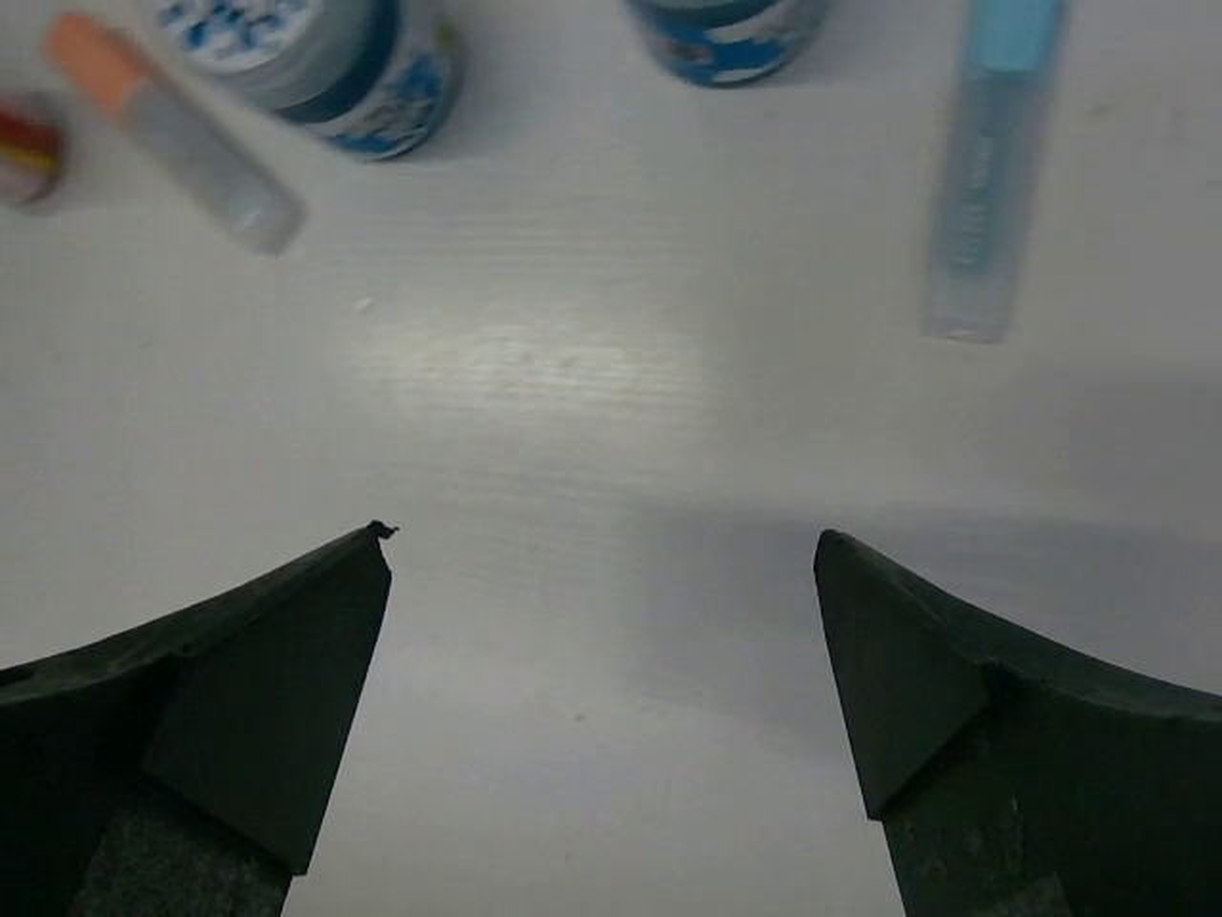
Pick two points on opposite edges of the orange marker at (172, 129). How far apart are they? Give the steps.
True size ~ 2.4 cm
Opposite edges: (151, 153), (194, 107)
Apparent size = sqrt((194 - 151)**2 + (153 - 107)**2) = 63 px
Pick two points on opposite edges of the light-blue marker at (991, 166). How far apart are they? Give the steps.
True size ~ 2.5 cm
Opposite edges: (947, 159), (1036, 174)
Apparent size = sqrt((1036 - 947)**2 + (174 - 159)**2) = 90 px
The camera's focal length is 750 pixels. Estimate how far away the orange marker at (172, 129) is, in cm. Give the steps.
Depth = focal length * true size / apparent size = 750 * 2.4 / 63 = 28.6 cm
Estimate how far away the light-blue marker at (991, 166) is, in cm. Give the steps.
Depth = focal length * true size / apparent size = 750 * 2.5 / 90 = 20.8 cm
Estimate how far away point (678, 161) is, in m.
0.243
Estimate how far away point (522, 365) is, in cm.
26.0
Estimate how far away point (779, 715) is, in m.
0.245
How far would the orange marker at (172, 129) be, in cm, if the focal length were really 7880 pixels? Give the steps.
Depth = focal length * true size / apparent size = 7880 * 2.4 / 63 = 300.2 cm
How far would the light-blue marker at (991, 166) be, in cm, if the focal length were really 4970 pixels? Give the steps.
Depth = focal length * true size / apparent size = 4970 * 2.5 / 90 = 138.1 cm
